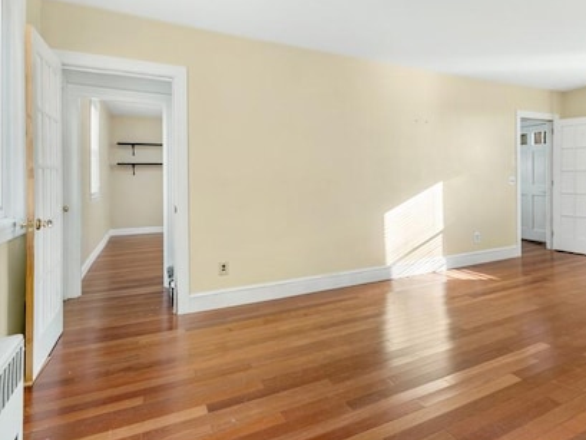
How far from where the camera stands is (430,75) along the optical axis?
14.6 ft

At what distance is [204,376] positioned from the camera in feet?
8.13

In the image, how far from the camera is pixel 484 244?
4.99m

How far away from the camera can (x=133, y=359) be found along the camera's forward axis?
9.10ft

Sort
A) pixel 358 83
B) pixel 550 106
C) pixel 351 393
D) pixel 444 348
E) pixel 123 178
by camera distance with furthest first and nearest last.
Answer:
pixel 123 178
pixel 550 106
pixel 358 83
pixel 444 348
pixel 351 393

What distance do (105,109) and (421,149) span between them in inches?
236

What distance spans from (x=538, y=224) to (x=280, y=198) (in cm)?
492

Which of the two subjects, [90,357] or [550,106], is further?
[550,106]

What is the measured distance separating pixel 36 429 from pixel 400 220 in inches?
137

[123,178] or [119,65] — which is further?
[123,178]

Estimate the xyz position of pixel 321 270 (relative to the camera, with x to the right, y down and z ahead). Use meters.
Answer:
(0.33, 0.50, 4.09)

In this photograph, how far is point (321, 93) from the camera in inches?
154

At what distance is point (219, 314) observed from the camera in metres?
3.52

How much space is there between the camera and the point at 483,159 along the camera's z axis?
4889mm

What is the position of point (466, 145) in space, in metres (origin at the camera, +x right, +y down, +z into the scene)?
(2.28, -0.97, 4.76)

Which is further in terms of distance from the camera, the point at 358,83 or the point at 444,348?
the point at 358,83

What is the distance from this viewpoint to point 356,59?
402 cm

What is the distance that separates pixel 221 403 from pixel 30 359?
113 cm

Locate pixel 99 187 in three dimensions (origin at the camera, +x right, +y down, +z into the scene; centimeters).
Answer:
(-314, -59, 713)

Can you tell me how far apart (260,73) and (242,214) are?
1322mm

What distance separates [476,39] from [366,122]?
4.50 feet

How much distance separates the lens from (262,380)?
93.4 inches

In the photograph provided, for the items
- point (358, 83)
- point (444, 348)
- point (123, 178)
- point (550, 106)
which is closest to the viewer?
point (444, 348)
